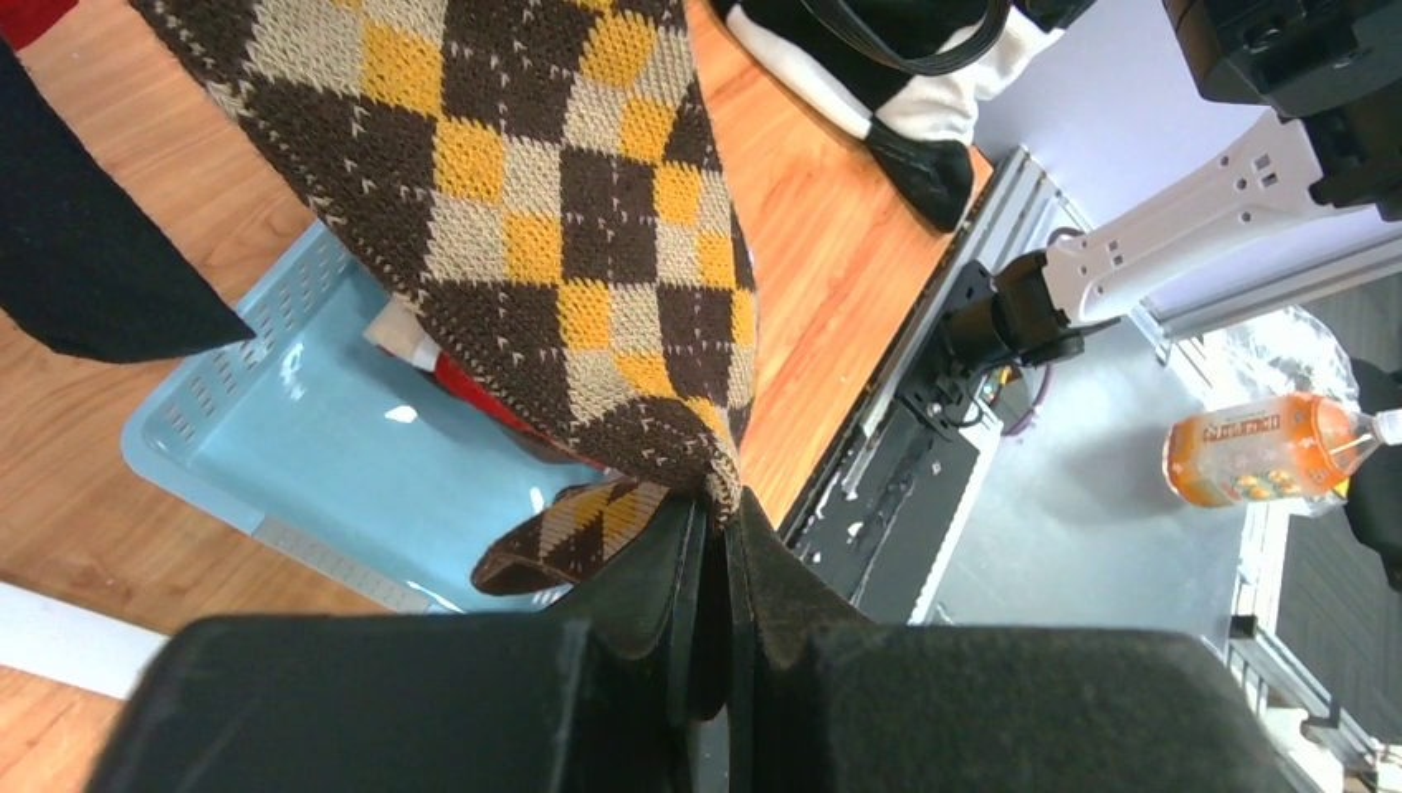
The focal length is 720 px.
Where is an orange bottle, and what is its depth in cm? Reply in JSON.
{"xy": [1267, 446], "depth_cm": 70.2}
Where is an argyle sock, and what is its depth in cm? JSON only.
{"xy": [546, 215], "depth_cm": 10.7}
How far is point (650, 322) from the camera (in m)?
0.121
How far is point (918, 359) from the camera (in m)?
0.640
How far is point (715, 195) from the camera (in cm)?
12.6
